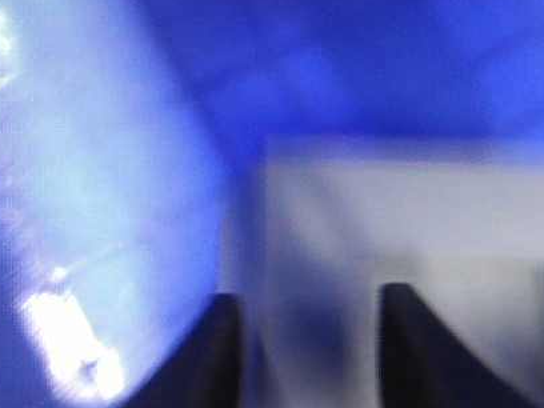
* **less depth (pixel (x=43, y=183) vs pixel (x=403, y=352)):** Pixel (x=403, y=352)
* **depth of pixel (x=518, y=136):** 23.5 cm
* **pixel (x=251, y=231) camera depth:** 18.1 cm
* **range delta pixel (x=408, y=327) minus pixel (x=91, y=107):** -10.6 cm
